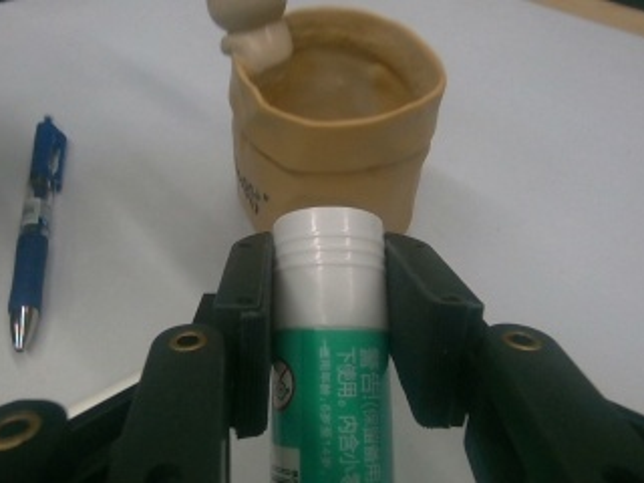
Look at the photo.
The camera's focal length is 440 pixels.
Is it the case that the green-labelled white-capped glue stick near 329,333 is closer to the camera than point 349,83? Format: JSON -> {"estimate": true}
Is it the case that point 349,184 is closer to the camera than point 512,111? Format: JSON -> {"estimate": true}
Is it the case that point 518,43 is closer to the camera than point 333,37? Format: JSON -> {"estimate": false}
